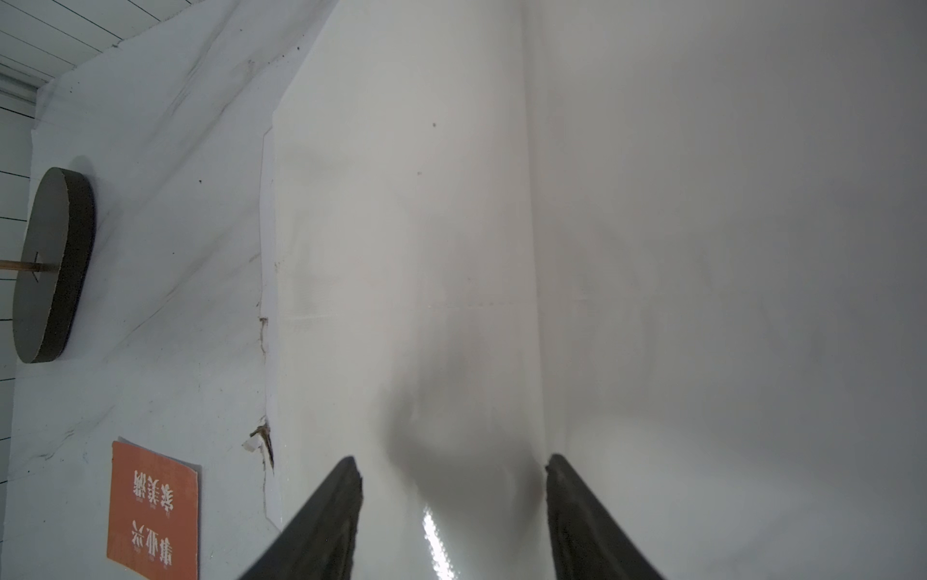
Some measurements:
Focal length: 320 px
How much up-down offset separates the orange card at x=152, y=542 from the TCP's approach line in the tool frame (cm)? Use signs: + is down.
Answer: +21.4
is the orange card at x=152, y=542 more right than the gripper fingers
True or false?
Answer: false
